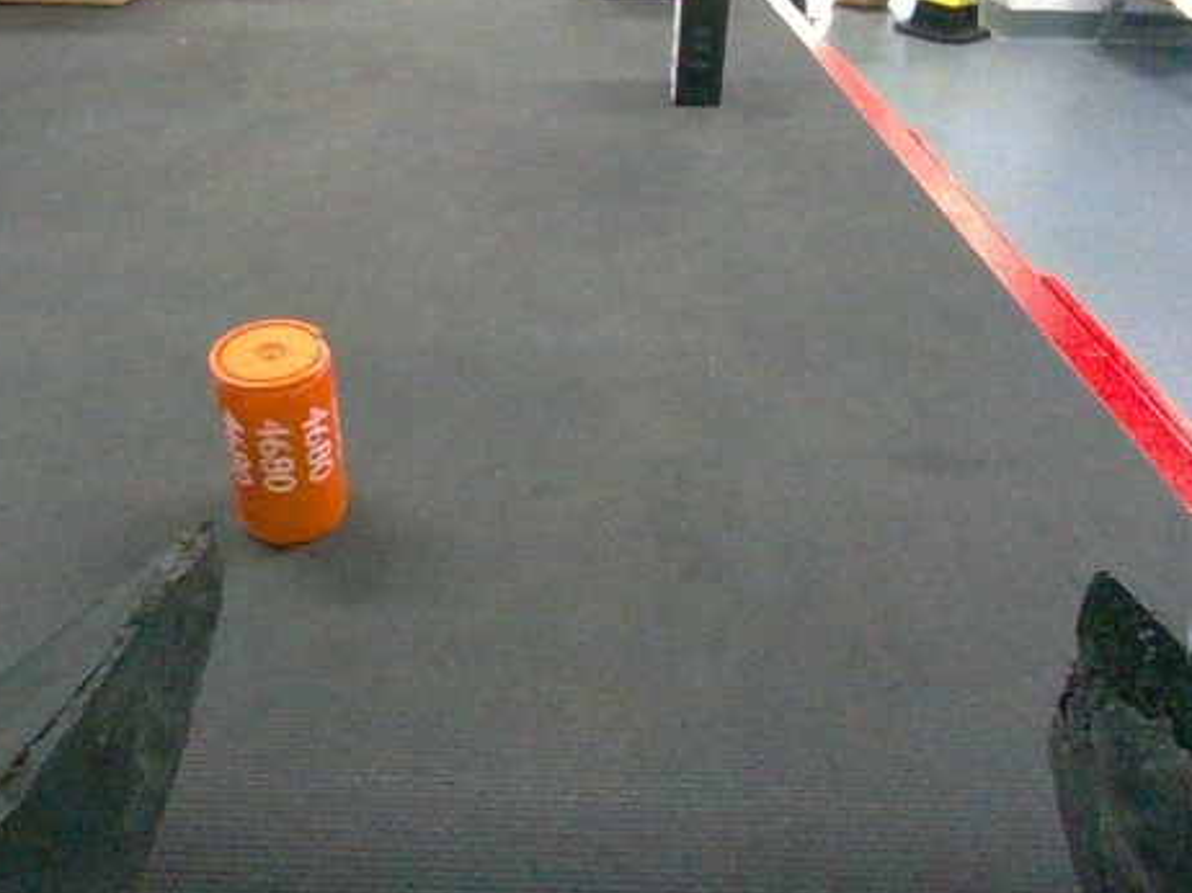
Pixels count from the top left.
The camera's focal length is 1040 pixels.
The length of the orange cap at pixel (279,429) is about 9 cm.
The range from the camera to the orange cap at pixel (279,429) is 39 cm.
Width-wise, the orange cap at pixel (279,429) comes in at 4 cm.
